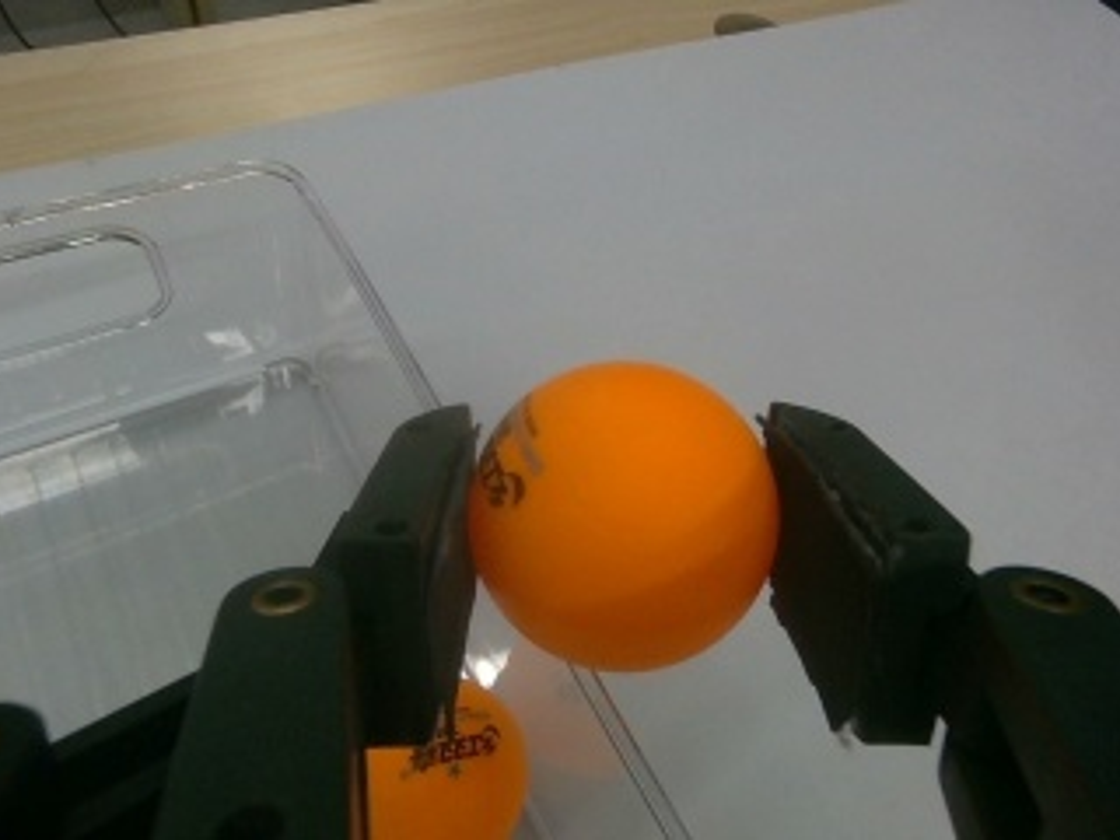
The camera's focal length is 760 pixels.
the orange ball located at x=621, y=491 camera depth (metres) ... 0.072
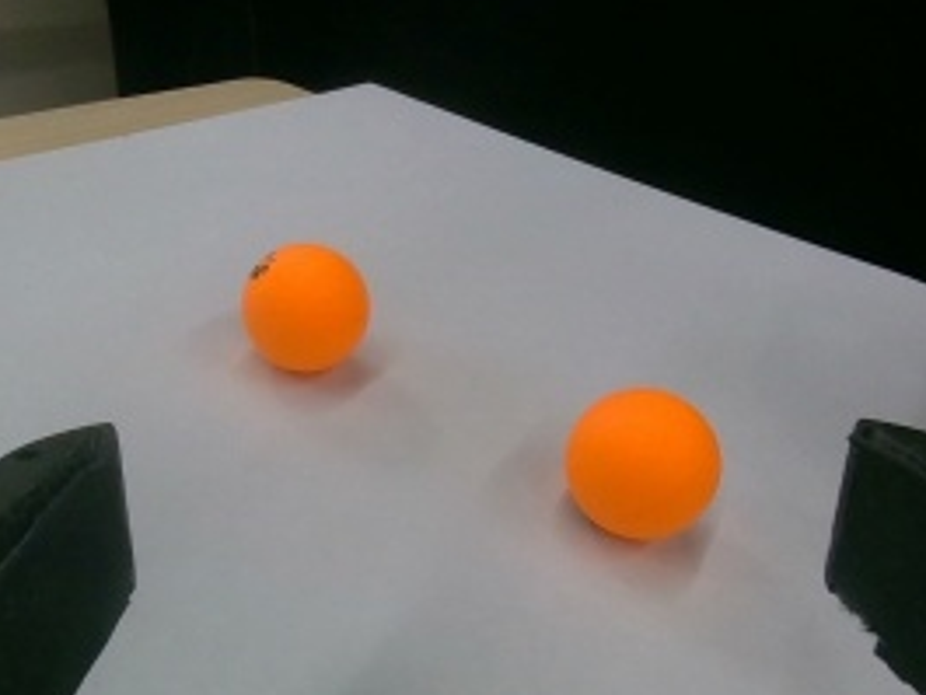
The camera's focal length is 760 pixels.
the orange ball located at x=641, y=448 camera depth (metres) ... 0.187
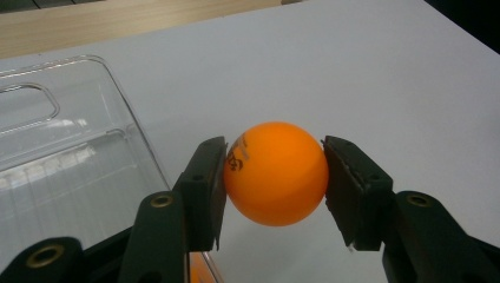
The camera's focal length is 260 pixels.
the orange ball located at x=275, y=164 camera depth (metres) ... 0.073
